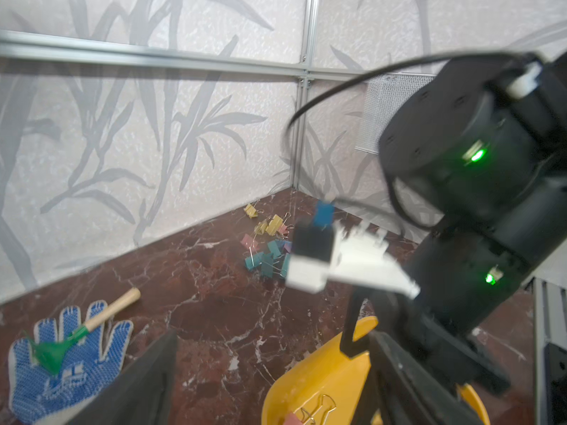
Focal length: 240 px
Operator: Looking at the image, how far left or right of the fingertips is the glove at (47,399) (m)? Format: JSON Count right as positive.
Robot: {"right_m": -0.287}
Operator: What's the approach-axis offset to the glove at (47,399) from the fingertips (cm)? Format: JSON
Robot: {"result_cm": 10.8}
